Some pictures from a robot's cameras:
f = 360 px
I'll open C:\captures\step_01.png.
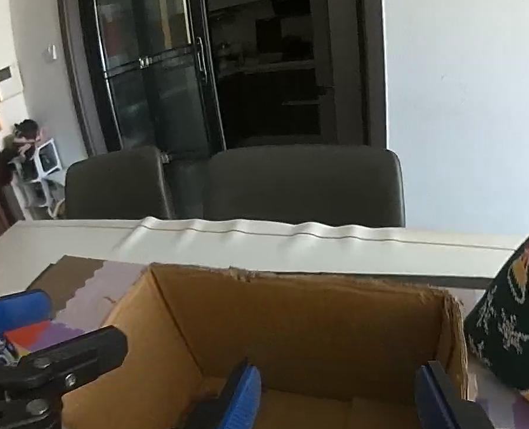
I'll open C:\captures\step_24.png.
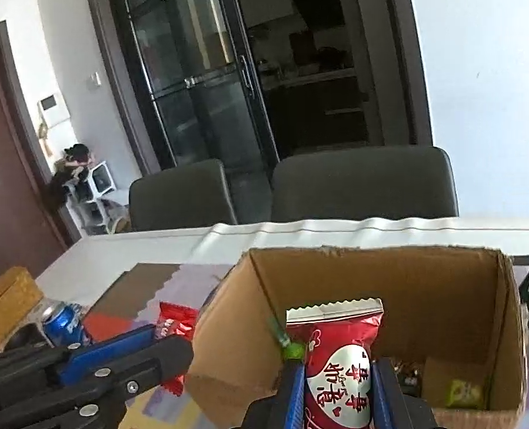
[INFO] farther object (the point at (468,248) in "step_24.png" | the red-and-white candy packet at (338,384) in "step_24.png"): the point at (468,248) in "step_24.png"
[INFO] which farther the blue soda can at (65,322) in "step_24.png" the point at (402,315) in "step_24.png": the blue soda can at (65,322) in "step_24.png"
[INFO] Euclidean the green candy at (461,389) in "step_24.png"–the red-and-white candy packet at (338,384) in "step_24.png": 0.25 metres
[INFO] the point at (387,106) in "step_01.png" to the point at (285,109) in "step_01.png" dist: 2.29 metres
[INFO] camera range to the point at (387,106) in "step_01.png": 1.18 metres
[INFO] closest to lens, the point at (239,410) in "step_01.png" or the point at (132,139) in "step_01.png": the point at (239,410) in "step_01.png"
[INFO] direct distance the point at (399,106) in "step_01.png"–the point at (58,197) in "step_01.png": 1.84 metres
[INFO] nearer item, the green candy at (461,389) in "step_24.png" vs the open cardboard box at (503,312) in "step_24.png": the open cardboard box
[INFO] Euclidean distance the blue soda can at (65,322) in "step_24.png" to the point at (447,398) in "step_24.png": 0.52 metres
